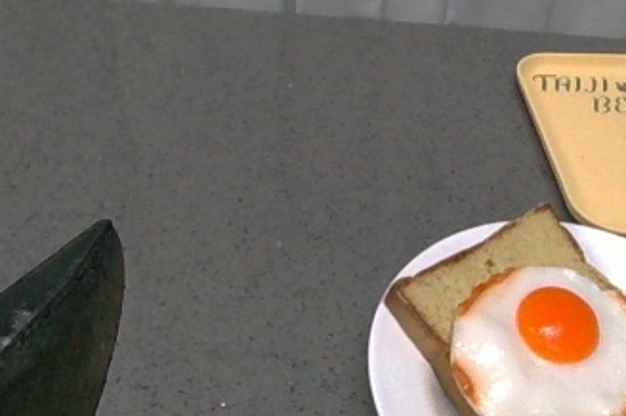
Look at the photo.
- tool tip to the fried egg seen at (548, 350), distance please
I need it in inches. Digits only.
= 10.3
